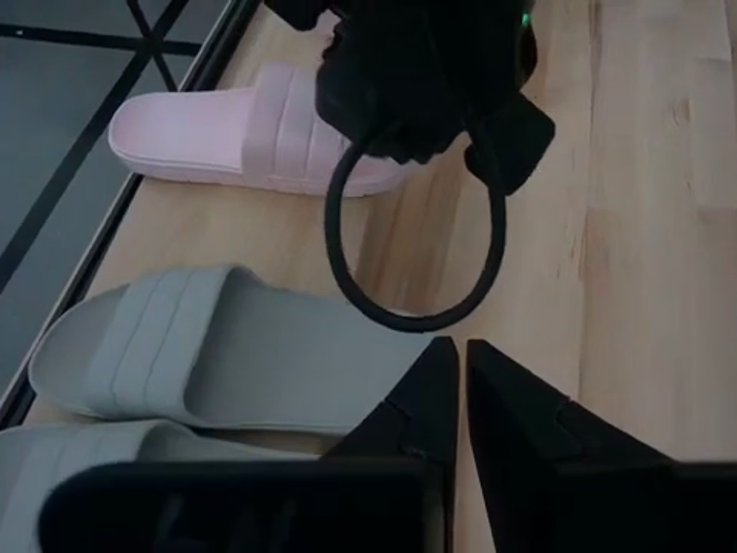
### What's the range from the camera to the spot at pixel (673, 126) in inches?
18 inches

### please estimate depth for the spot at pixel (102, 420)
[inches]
12 inches

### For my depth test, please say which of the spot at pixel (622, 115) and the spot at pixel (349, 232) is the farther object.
the spot at pixel (622, 115)

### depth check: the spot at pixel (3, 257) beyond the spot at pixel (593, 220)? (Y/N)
Y

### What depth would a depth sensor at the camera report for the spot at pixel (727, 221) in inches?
16 inches

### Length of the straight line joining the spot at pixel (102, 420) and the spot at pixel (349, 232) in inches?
8 inches

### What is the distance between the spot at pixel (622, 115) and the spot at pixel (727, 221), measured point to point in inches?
6 inches

